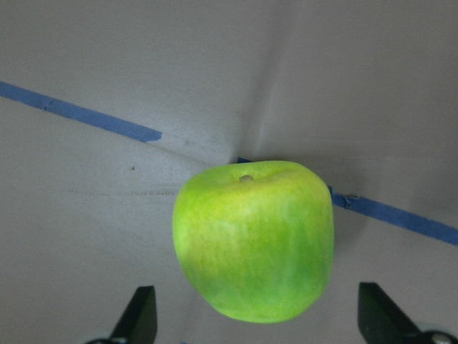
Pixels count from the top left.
* **the apple at pixel (253,240) grip opening:** 3.0 inches
* **the apple at pixel (253,240) camera distance:** 5.5 inches
